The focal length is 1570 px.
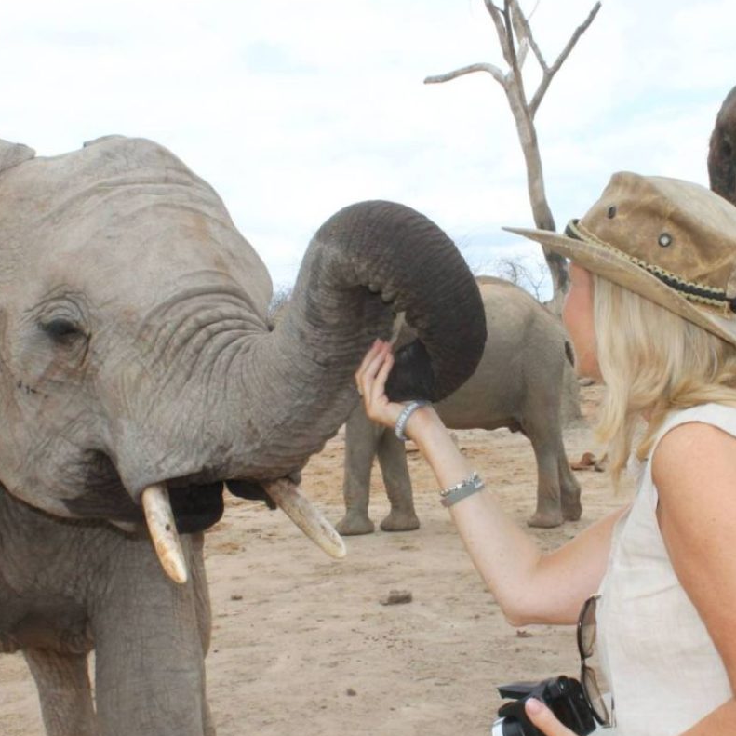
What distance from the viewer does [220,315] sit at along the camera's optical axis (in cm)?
300

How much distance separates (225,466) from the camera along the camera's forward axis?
2.92 m

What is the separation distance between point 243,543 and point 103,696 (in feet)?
20.8

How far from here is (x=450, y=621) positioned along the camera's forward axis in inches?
277

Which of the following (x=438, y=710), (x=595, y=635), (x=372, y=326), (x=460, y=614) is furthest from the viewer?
(x=460, y=614)

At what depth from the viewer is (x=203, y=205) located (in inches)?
130

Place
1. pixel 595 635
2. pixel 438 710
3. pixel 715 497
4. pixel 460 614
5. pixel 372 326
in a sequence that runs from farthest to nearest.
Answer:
pixel 460 614 → pixel 438 710 → pixel 372 326 → pixel 595 635 → pixel 715 497

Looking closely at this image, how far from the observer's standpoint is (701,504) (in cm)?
181

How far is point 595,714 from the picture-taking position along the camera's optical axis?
2220 mm

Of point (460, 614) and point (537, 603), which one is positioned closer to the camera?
point (537, 603)

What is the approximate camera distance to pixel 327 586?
8.05 metres

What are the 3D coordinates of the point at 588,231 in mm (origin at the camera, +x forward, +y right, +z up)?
(2144, 301, 187)

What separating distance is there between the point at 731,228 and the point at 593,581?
0.63 m

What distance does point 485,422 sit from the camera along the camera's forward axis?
10.1m

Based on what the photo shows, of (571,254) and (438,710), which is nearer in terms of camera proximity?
(571,254)

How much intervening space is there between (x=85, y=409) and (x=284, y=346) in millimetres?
503

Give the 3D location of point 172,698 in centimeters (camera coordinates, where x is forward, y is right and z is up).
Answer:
(338, -42, -71)

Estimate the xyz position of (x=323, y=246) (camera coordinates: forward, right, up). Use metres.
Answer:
(2.78, -0.08, 0.21)

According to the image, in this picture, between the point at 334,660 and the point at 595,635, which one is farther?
the point at 334,660

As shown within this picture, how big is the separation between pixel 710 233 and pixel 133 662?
1820mm

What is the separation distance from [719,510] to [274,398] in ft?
3.94

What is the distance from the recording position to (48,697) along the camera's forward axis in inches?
161

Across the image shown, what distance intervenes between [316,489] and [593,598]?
10413 mm
